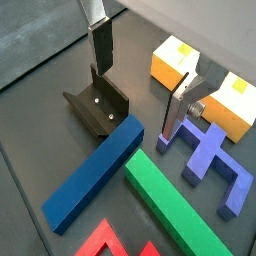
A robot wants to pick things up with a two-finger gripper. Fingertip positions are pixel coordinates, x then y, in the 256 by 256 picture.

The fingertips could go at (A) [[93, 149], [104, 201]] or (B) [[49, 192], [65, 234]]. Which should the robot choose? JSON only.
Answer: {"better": "A", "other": "off_balance"}

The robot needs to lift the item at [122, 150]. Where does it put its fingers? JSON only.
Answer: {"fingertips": [[86, 154], [112, 193]]}

